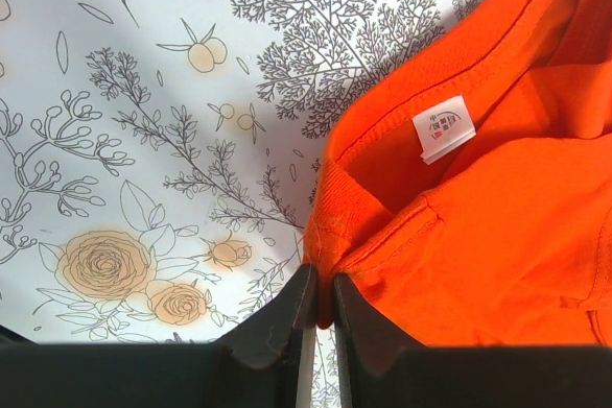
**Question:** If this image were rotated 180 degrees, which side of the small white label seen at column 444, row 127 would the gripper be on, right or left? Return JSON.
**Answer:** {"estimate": "right"}

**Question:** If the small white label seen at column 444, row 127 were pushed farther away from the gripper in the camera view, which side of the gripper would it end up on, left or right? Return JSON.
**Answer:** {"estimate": "right"}

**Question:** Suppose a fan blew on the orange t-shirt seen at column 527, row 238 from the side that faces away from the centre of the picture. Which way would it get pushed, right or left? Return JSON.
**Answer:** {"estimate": "left"}

